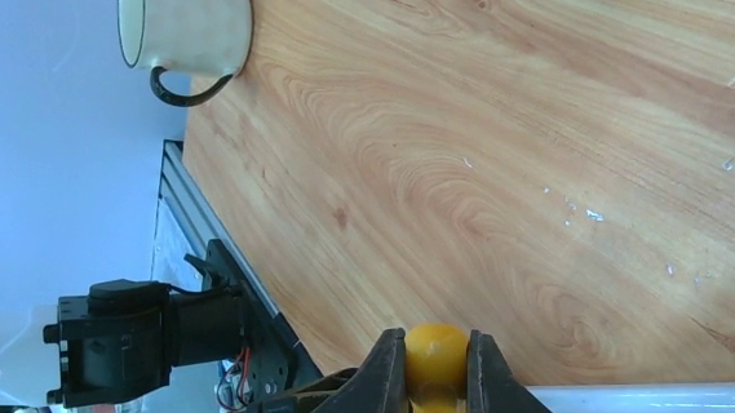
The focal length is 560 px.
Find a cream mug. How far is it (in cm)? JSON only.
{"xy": [184, 9], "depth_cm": 42.3}
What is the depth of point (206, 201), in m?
0.59
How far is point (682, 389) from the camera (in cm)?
19.9
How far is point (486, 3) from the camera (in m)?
0.26
